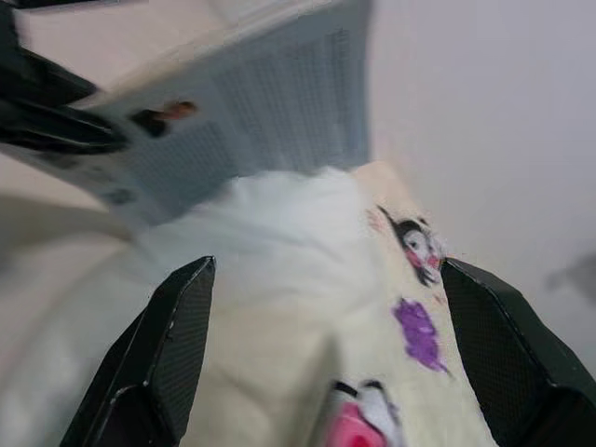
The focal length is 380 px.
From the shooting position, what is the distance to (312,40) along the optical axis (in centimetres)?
20.8

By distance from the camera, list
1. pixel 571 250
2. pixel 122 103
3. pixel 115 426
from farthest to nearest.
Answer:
pixel 571 250, pixel 122 103, pixel 115 426

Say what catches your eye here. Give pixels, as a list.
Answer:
- quilt (280, 280)

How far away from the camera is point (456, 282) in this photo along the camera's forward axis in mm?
100

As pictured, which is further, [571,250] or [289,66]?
[571,250]

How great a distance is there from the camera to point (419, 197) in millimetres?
869

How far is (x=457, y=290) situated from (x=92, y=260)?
0.223 m

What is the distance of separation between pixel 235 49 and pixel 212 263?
130mm

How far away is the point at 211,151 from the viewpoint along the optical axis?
0.252m

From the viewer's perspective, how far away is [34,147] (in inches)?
7.34

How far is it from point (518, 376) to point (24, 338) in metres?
0.216

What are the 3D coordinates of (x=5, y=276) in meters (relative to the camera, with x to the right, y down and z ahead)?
(-0.156, 0.032, 0.200)

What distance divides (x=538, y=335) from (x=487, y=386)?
1.9 cm

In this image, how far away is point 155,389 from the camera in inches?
2.65

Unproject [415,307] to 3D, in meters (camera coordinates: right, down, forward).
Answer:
(0.143, 0.111, 0.461)

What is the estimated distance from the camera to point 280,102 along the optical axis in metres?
0.240

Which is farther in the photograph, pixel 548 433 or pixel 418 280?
pixel 418 280

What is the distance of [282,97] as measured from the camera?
0.237 m
